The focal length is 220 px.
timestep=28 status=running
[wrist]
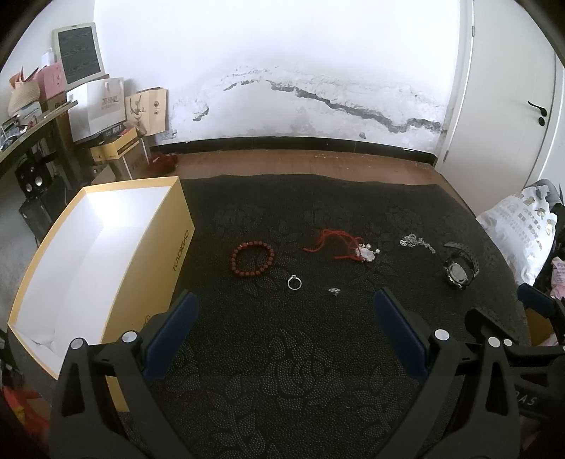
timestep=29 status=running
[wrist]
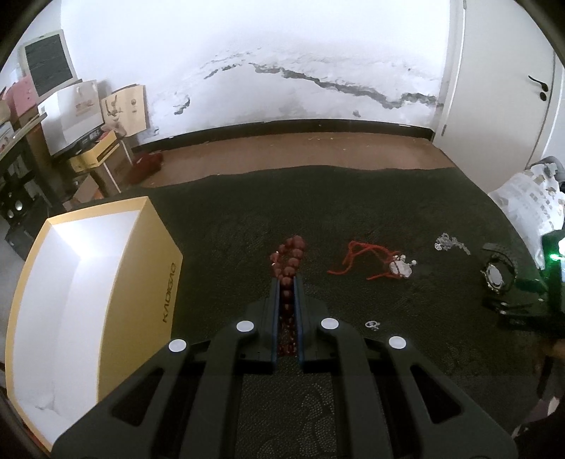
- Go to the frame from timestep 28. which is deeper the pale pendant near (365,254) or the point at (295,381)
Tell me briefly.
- The pale pendant near (365,254), I'd say.
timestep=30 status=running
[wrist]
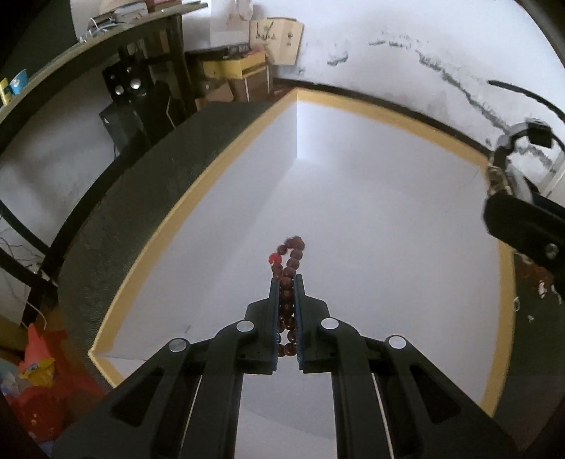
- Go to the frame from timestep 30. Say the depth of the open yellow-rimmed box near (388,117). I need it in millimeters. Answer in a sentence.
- I'd say 192 mm.
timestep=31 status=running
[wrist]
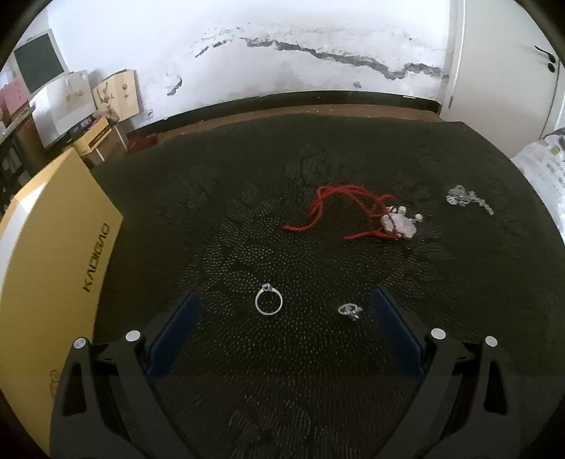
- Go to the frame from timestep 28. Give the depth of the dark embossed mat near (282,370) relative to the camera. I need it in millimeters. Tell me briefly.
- About 208 mm.
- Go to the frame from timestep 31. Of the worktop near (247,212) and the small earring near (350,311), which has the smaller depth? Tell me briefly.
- Should be the small earring.
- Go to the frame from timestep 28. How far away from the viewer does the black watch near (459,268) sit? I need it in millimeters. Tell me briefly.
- Around 282 mm.
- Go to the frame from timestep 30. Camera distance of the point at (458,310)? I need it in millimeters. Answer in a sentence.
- It's about 176 mm away.
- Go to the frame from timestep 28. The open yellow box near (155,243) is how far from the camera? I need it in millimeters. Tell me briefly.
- Looks like 225 mm.
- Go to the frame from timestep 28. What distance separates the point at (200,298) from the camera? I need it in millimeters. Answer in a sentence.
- It's 269 mm away.
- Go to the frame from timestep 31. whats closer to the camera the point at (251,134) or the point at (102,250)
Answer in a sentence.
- That would be the point at (102,250).
